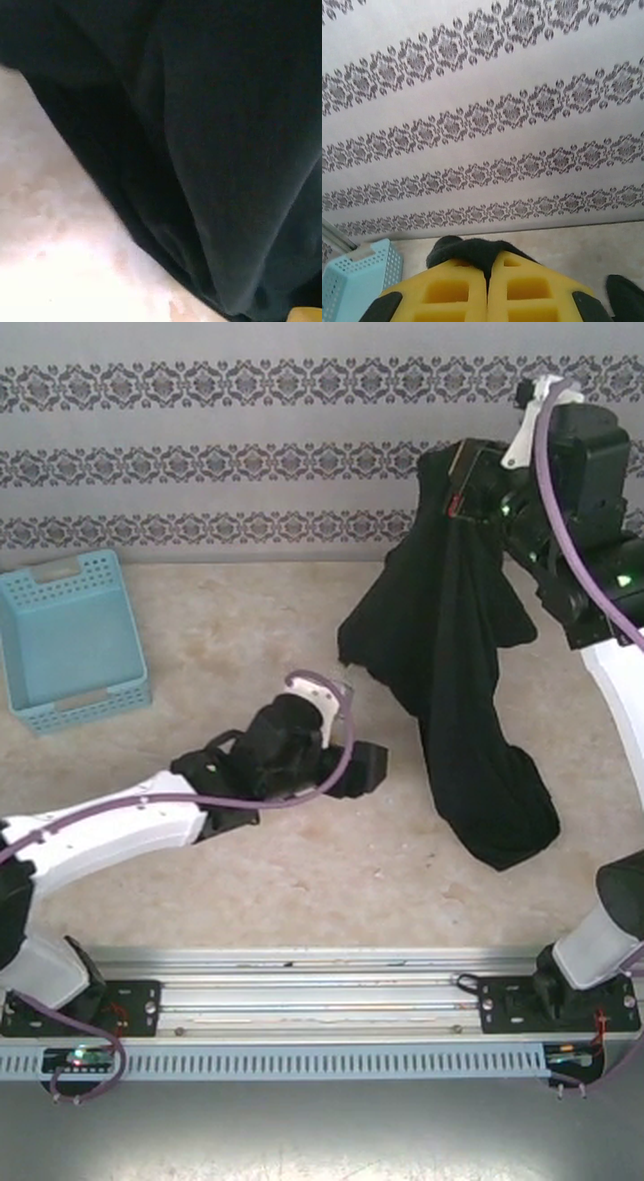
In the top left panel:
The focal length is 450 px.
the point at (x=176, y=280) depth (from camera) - 11.6 in
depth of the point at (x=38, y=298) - 9.7 in
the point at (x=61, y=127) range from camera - 11.6 in
